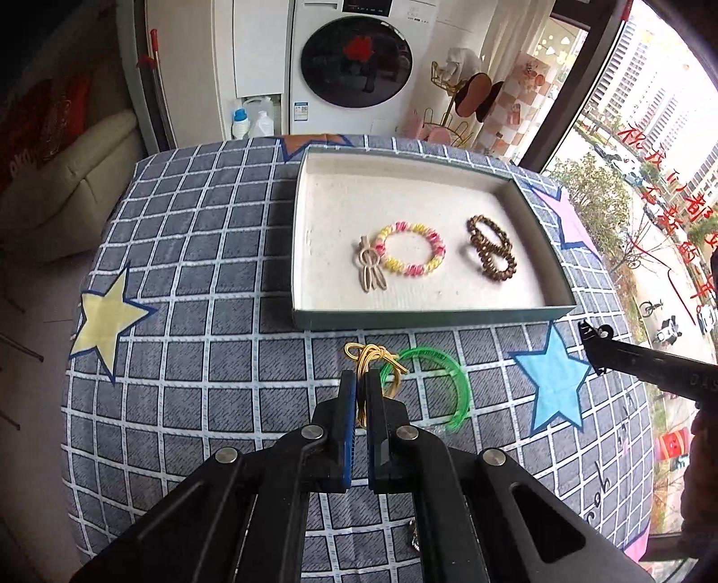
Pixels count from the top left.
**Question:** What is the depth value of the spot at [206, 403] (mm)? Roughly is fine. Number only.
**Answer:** 179

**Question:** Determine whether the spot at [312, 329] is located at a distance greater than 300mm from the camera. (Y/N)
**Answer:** N

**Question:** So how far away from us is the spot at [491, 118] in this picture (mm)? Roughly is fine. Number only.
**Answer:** 802

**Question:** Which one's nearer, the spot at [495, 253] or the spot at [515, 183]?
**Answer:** spot at [495, 253]

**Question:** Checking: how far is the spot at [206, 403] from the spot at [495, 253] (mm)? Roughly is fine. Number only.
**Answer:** 311

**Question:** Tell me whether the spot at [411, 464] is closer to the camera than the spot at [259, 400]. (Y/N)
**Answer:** Y

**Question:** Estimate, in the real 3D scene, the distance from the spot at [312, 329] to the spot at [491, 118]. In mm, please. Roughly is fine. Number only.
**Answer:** 1092

